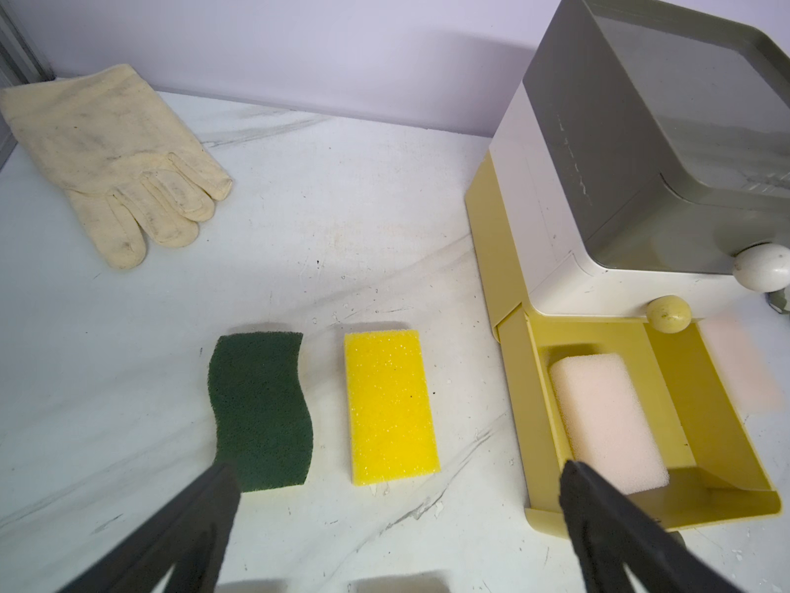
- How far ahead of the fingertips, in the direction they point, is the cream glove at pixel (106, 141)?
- 31.4 cm from the fingertips.
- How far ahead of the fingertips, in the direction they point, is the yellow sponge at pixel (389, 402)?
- 14.8 cm from the fingertips.
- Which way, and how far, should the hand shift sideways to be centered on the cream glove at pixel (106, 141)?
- Approximately 31.0 cm left.
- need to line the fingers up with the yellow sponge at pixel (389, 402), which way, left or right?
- Left.
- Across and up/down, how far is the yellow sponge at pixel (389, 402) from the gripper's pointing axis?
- Move the gripper 1.1 cm left and 11.7 cm down.
